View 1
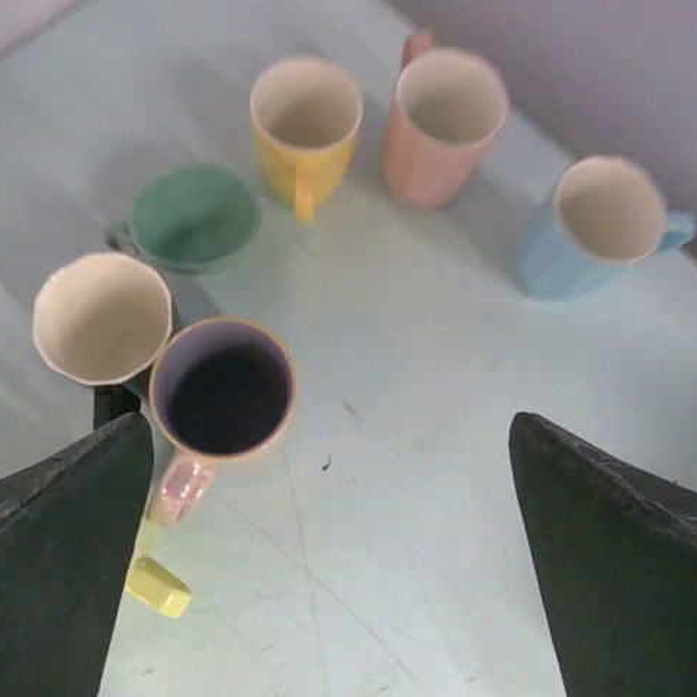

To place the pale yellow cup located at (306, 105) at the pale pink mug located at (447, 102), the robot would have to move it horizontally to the right in the image.
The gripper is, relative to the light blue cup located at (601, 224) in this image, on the left.
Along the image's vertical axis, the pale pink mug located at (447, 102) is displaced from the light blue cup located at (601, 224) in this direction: up.
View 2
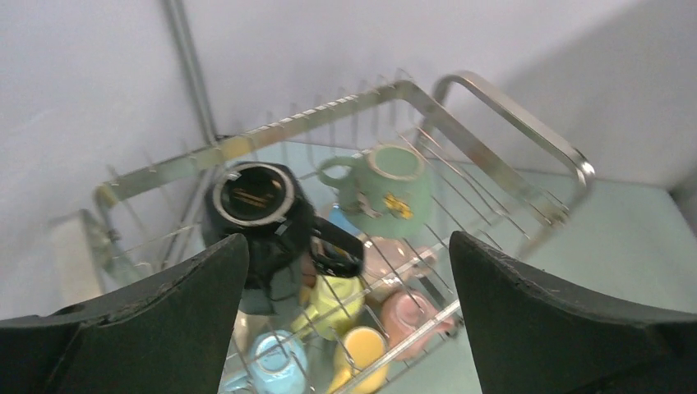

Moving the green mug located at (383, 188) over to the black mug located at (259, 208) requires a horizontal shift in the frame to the left.
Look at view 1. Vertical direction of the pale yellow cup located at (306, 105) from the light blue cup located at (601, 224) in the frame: up
